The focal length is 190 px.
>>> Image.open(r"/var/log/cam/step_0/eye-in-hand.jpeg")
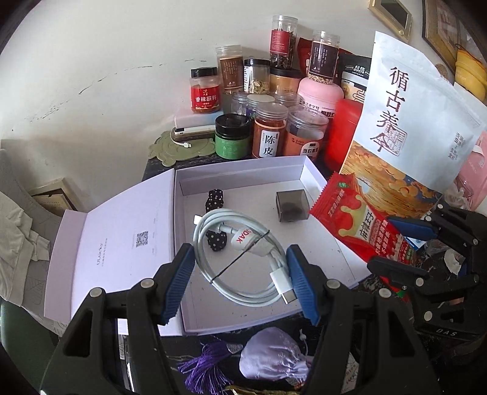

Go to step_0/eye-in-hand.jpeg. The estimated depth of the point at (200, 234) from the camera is 12.0 cm.
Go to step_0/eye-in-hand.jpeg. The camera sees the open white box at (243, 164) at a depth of 29.9 cm.
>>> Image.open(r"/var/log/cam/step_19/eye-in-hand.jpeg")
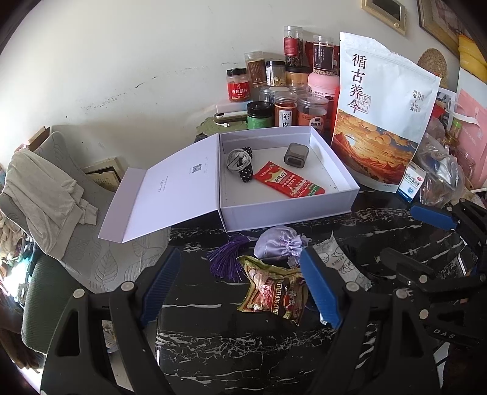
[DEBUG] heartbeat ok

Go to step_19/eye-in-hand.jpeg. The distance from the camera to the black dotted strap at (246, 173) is 36.2 cm.
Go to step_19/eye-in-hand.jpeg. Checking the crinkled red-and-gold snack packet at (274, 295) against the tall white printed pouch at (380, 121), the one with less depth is the crinkled red-and-gold snack packet.
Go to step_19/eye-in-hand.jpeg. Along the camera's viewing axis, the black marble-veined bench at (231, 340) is 18.3 cm out.
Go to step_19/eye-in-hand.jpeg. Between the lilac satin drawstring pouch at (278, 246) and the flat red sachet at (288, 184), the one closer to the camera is the lilac satin drawstring pouch.
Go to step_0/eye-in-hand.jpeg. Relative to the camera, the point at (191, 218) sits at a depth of 28.1 cm.
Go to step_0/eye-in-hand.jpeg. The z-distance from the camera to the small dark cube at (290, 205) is 26.6 cm.
